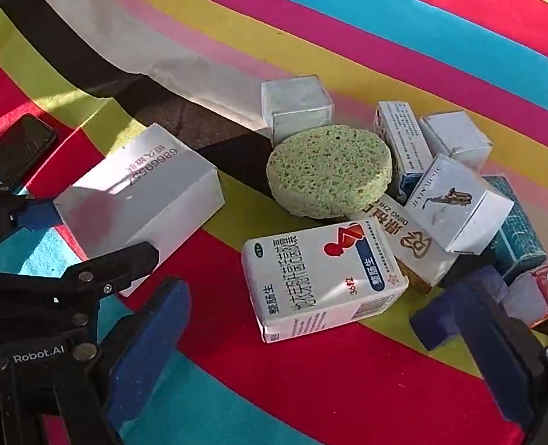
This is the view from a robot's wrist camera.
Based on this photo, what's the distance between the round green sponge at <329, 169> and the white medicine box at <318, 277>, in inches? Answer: 3.0 in.
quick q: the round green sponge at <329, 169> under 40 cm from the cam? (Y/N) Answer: Y.
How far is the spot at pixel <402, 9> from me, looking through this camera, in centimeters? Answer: 29.9 cm.
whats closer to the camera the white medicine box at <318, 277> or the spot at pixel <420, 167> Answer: The white medicine box at <318, 277>.
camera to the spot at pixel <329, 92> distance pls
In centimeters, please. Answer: 28.4 cm.
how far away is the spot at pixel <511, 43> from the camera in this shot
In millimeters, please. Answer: 261 mm.
